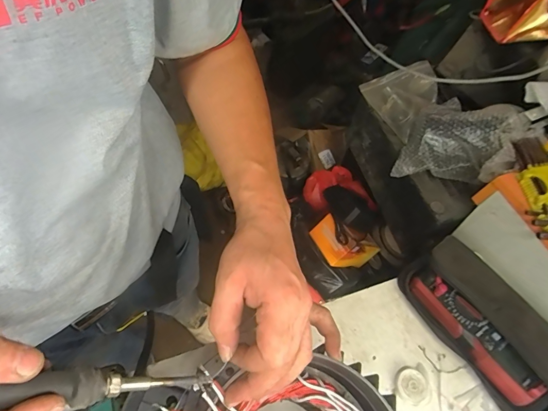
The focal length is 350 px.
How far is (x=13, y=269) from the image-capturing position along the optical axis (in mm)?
252

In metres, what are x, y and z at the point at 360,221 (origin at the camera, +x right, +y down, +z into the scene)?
(0.223, 0.040, 0.913)

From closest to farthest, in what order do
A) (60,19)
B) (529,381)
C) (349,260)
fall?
(60,19)
(529,381)
(349,260)

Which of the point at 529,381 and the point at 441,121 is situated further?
the point at 441,121

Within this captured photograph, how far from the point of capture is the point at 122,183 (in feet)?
1.062

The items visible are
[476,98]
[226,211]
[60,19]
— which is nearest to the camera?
[60,19]

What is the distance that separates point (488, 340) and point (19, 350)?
519 millimetres

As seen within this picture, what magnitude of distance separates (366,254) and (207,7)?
0.726 m

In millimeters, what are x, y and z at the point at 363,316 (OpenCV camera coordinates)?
(127, 159, 515)

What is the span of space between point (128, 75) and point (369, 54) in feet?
6.231

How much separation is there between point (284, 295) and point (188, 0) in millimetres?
241

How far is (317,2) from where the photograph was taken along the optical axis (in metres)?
1.729

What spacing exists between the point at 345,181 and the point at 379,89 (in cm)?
27.8

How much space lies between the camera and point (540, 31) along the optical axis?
1.888ft

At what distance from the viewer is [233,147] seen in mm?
327

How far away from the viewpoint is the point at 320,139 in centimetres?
112.1

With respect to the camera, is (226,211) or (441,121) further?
(226,211)

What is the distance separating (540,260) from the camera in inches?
19.92

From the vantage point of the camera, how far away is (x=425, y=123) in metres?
0.622

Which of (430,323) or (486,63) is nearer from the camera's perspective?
(430,323)

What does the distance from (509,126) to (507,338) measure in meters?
0.315

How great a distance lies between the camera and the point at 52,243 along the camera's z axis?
0.284m

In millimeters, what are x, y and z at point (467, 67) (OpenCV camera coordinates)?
(369, -266, 671)
